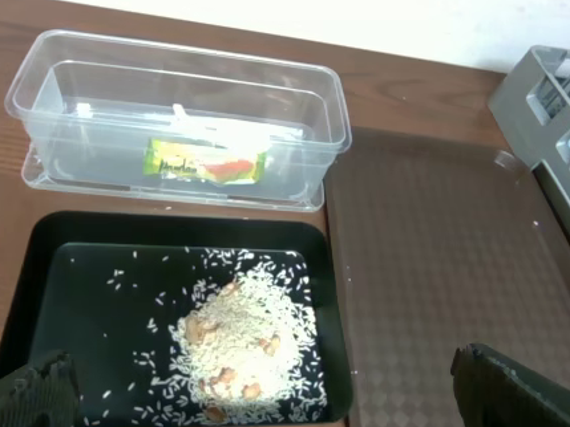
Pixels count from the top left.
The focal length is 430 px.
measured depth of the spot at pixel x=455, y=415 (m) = 0.390
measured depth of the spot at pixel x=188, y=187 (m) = 0.460
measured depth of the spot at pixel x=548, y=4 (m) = 0.676
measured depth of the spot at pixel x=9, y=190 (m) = 0.429
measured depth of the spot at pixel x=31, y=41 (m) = 0.570
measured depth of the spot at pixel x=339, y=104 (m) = 0.458
